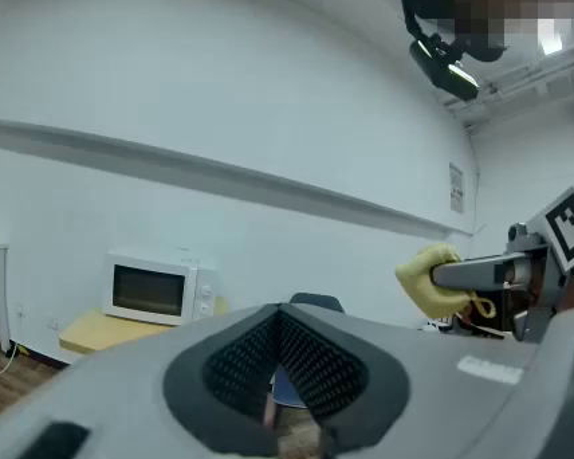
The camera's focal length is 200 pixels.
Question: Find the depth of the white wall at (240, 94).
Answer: about 104.9 cm

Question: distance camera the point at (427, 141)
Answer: about 178.4 cm

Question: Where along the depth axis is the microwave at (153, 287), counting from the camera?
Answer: about 66.5 cm

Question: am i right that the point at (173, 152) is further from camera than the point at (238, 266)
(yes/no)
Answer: no

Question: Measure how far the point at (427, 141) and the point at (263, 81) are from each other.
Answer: about 175.7 cm

